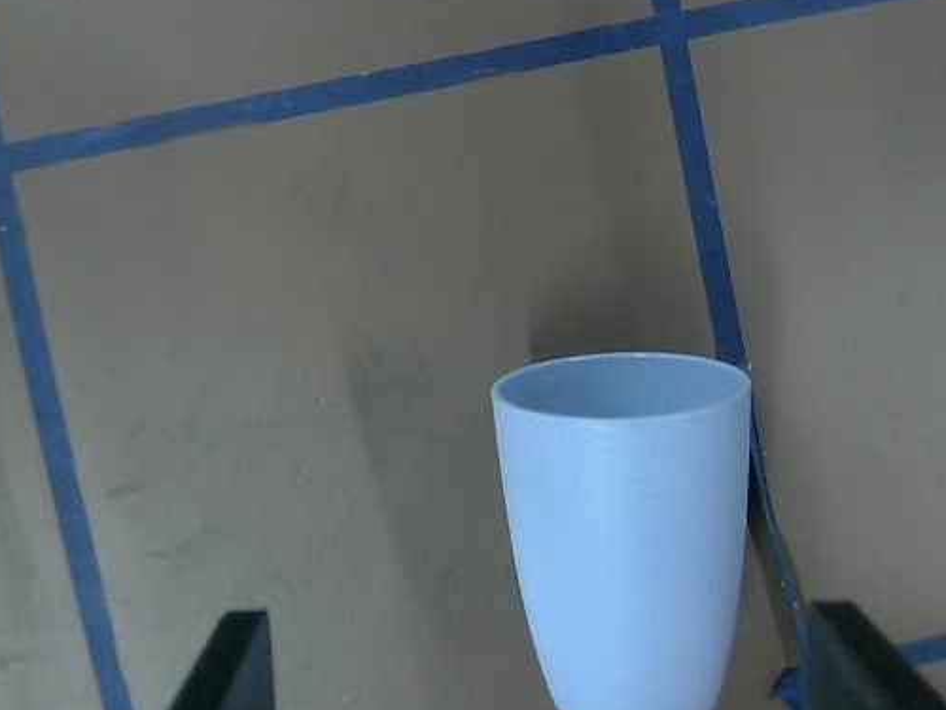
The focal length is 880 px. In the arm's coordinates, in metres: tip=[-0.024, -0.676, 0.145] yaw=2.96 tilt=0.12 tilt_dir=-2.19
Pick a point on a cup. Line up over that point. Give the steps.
Cup: at (621, 447)
Spot straight below the gripper: (484, 476)
Error right in the picture ≈ 0.033 m
Error up in the picture ≈ 0.021 m
Picture right, in the arm's axes = (cos(yaw), sin(yaw)) = (cos(2.96), sin(2.96)) = (-0.984, 0.181)
Picture up, in the arm's axes = (-sin(yaw), cos(yaw)) = (-0.181, -0.984)
Move = error right × picture right + error up × picture up = 0.033 × (-0.984, 0.181) + 0.021 × (-0.181, -0.984) = (-0.036, -0.015) m
Goal = tip + move = (-0.024, -0.676) + (-0.036, -0.015) = (-0.060, -0.691) m
Length of the move = √((-0.036)² + (-0.015)²) = 0.039 m
Lined up before moving (within 0.02 m)? 0.039 ≥ 0.02, so no
